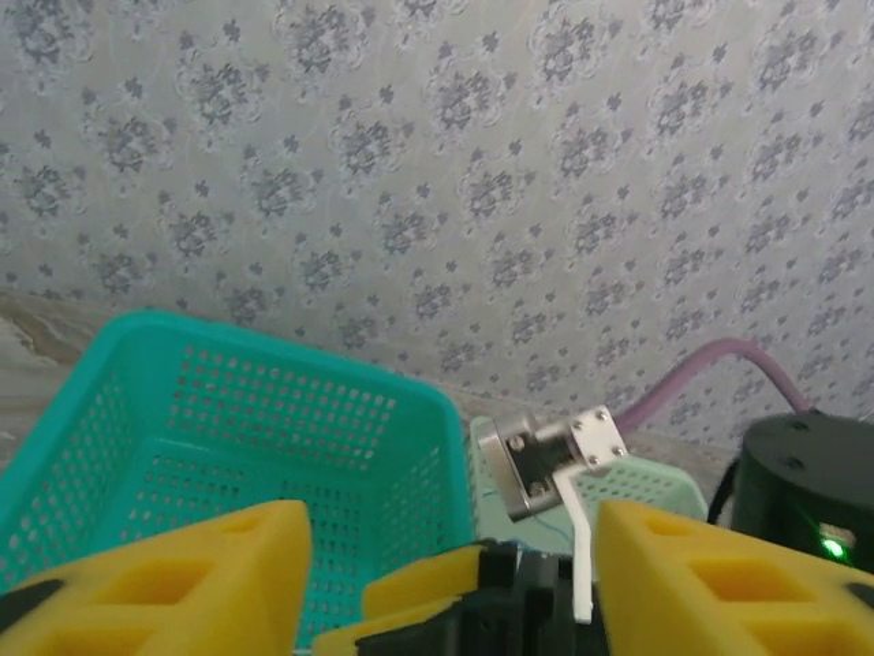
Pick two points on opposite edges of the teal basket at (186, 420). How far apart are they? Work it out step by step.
Physical size ≈ 26.6 cm
Edge pixels: (26, 440), (472, 525)
Apparent size = sqrt((472 - 26)^2 + (525 - 440)^2) = 454 px
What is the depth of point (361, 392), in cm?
42.5
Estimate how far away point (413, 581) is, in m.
0.254
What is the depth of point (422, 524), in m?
0.398
